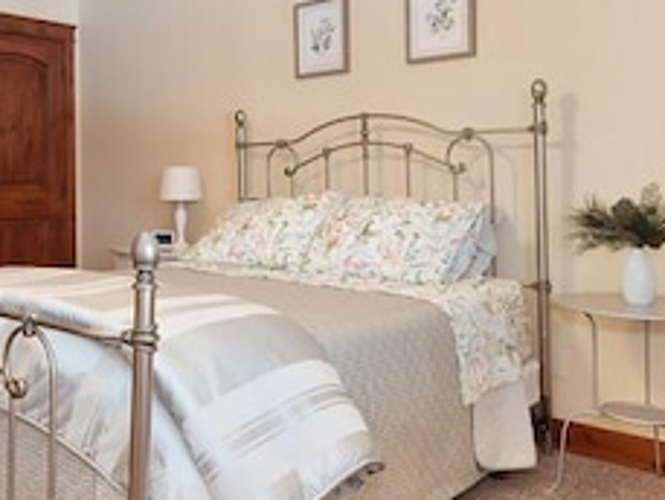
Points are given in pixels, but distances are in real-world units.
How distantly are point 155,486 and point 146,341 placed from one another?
32 centimetres

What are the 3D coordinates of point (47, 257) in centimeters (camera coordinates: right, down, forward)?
(-197, 6, 500)

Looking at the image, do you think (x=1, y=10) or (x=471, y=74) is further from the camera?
(x=1, y=10)

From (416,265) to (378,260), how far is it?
0.15 meters

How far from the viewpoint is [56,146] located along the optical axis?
4989 mm

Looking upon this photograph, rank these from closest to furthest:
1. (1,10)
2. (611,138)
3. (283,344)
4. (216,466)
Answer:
(216,466)
(283,344)
(611,138)
(1,10)

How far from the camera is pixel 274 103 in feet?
13.7

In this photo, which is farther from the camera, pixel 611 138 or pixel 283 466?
pixel 611 138

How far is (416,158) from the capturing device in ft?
12.4

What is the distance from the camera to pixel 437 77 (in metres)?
3.69

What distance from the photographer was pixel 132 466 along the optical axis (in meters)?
1.47

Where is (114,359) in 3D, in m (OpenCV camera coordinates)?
(-0.49, 0.24, 1.66)

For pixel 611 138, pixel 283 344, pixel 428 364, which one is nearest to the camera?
pixel 283 344

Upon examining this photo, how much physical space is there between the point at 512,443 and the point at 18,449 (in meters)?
1.83

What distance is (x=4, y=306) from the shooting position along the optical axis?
73.6 inches

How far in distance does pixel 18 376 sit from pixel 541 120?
2435 millimetres

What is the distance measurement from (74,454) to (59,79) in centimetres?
385

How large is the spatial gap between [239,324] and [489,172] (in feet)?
6.78

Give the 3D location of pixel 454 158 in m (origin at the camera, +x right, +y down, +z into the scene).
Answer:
(0.51, -0.43, 3.68)

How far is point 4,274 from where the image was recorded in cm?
237

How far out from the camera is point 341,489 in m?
1.77

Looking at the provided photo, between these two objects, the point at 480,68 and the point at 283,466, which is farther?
the point at 480,68

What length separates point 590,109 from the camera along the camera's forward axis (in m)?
3.34
